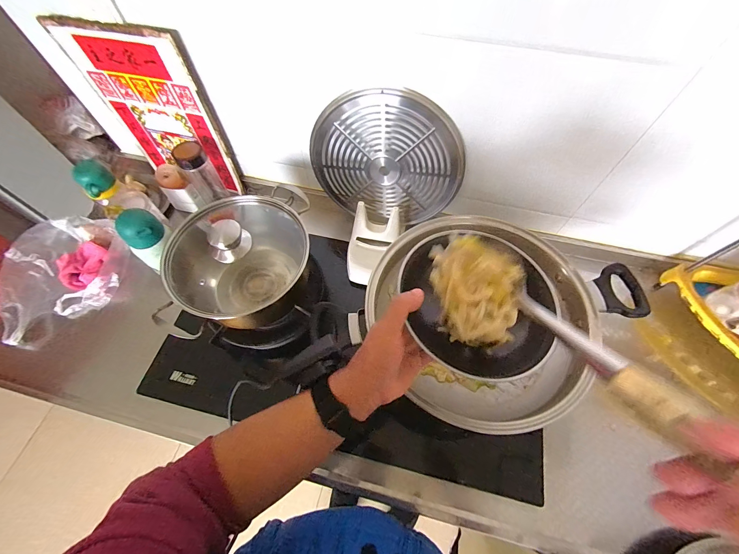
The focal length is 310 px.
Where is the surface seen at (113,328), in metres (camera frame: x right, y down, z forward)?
(-0.606, 0.121, 0.744)

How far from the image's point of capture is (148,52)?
0.56 meters

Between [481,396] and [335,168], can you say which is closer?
[481,396]

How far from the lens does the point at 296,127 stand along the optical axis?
38.54 inches

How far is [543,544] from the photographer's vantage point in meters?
0.51

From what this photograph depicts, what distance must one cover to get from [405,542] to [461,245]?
0.34 m

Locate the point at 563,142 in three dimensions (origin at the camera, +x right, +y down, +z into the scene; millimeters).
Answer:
(342, -238, 555)

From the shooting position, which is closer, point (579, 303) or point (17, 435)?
point (579, 303)

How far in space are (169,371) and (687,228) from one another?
1078 mm

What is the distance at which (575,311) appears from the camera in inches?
20.01

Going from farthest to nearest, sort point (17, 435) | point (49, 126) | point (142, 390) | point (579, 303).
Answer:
point (49, 126)
point (17, 435)
point (142, 390)
point (579, 303)

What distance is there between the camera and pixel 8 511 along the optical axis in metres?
1.30

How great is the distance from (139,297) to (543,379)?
2.873ft

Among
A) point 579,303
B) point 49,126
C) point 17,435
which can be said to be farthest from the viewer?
point 49,126

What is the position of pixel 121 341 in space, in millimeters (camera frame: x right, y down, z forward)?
(-594, 155, 756)

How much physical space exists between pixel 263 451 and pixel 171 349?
43.6 centimetres

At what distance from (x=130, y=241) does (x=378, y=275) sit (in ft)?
1.53

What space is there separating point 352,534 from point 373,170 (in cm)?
59.0

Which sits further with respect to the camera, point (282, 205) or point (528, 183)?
point (528, 183)

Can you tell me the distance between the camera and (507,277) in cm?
33.3

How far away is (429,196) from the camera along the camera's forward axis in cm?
67.5

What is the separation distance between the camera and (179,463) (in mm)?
306

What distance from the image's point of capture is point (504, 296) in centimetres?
33.2
